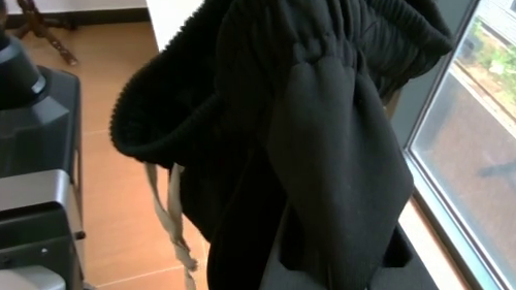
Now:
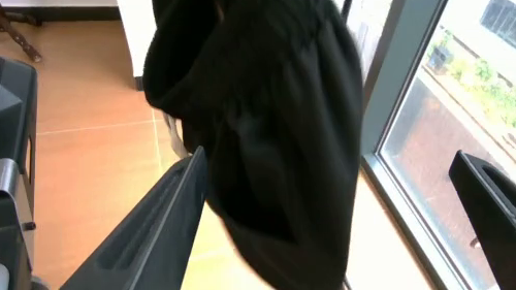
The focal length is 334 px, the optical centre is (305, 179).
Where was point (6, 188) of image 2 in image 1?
[59, 199]
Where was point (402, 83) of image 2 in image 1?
[434, 79]
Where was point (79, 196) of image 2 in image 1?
[115, 195]
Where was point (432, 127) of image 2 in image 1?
[465, 121]
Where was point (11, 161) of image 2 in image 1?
[62, 172]
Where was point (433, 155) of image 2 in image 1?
[466, 150]
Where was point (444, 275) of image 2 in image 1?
[477, 273]
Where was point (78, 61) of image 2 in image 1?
[109, 63]
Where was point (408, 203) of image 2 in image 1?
[438, 200]
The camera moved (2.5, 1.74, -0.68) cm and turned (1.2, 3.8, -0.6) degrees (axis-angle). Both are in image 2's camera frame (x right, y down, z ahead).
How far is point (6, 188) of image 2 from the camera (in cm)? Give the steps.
Same point in image 1: (59, 199)
Lens distortion: too large to triangulate
Depth: about 36.1 cm
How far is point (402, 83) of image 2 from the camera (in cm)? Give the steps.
Same point in image 1: (434, 79)
Lens distortion: small
Without the rotation = (434, 79) rotated by (-1.2, -3.8, 0.6) degrees = (409, 90)
Shift in x = 409 - 402 = 7 px, too small to triangulate
Depth: about 143.7 cm
